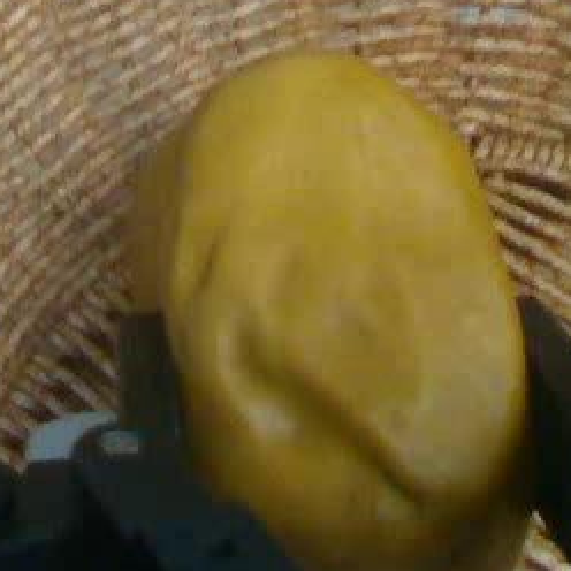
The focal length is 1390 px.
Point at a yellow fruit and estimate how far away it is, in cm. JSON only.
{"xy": [316, 256], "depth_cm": 16.4}
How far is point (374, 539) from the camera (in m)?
0.15
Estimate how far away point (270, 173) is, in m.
0.17
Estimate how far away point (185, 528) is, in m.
0.12
